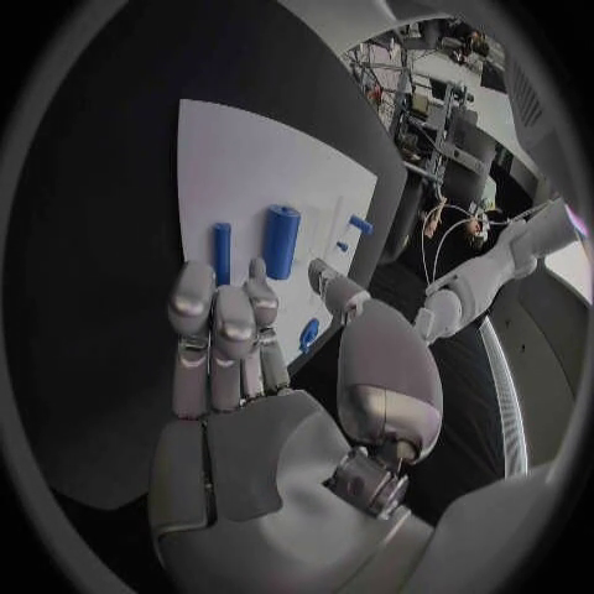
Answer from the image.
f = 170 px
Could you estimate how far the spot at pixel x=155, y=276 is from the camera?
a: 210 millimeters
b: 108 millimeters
b
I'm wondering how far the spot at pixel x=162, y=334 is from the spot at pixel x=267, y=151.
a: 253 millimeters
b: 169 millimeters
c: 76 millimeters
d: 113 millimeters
b
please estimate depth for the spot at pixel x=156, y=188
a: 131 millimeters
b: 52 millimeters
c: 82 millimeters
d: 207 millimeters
c
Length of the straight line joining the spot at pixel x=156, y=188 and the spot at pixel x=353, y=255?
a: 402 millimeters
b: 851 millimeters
a
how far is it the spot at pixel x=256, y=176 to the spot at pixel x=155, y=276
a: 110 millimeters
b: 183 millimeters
a
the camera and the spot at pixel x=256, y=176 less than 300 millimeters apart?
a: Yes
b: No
a
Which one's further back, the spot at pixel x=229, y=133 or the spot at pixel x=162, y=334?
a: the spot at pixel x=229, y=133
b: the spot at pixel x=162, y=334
b
